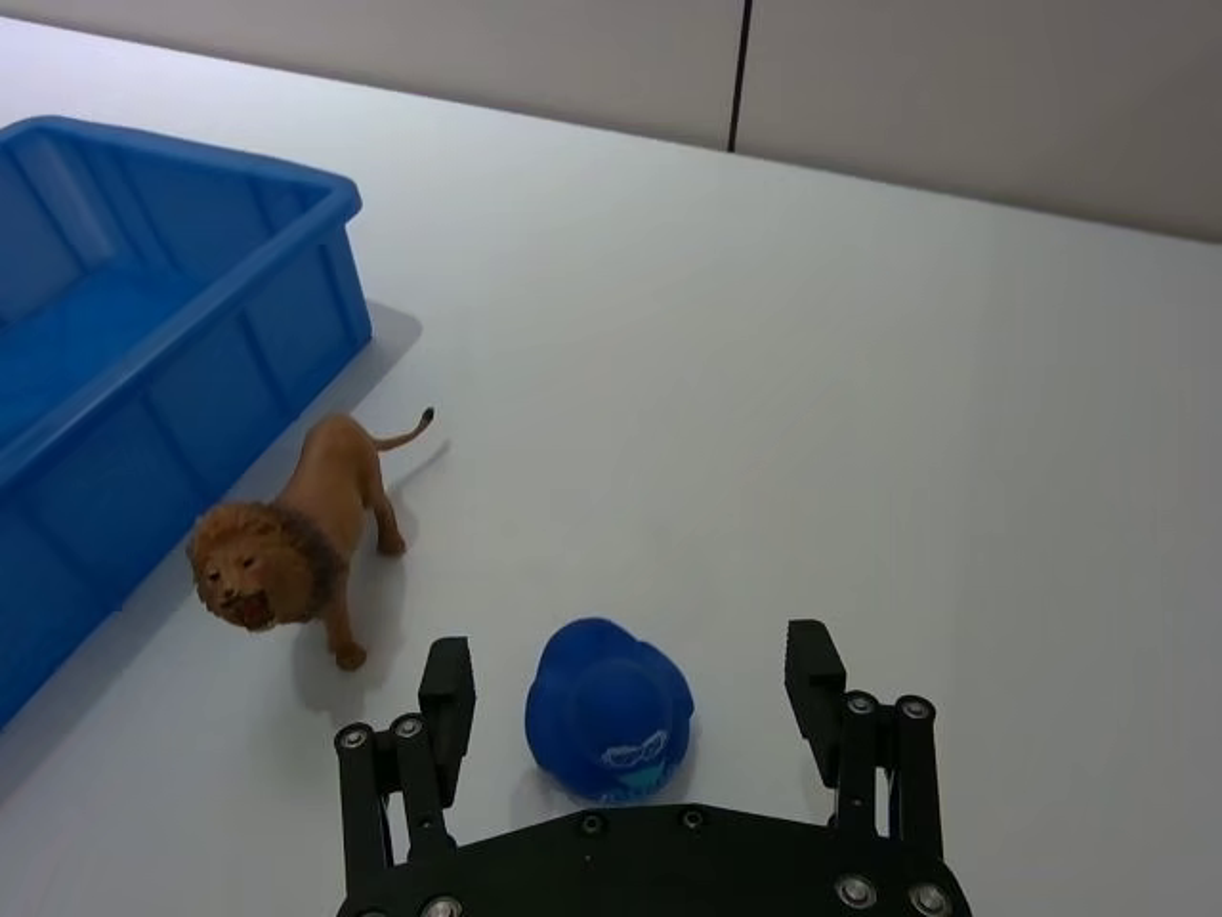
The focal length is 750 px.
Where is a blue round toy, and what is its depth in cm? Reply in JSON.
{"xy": [608, 715], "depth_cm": 19.0}
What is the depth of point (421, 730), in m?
0.145
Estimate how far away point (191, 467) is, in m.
0.261
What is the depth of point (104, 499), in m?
0.231
